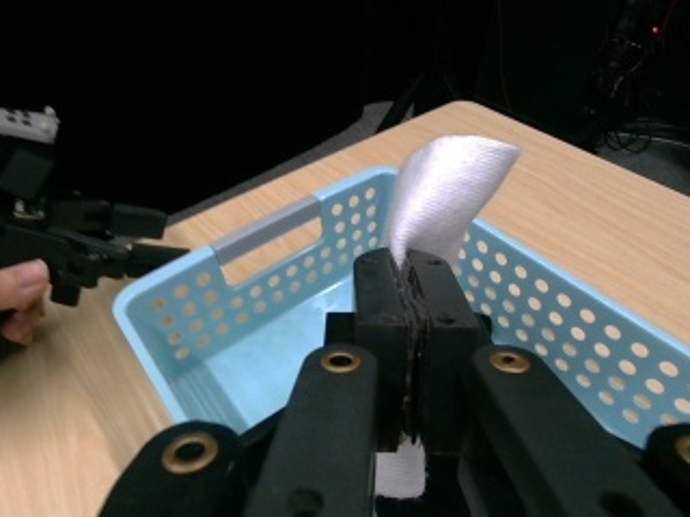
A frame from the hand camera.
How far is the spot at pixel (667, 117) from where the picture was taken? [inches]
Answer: 64.9 inches
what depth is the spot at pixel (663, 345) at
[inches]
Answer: 9.0 inches
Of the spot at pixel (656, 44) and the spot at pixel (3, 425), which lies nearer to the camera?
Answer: The spot at pixel (3, 425)
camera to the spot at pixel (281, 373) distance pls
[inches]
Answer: 12.4 inches
